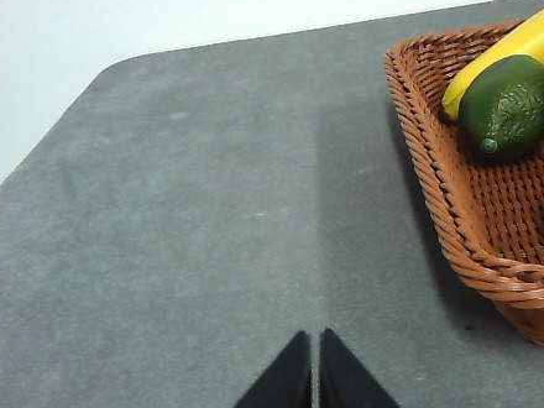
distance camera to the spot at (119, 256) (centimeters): 36.9
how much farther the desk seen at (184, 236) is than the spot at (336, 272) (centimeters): 5.8
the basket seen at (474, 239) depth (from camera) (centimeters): 22.0
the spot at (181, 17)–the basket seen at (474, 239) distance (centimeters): 57.6
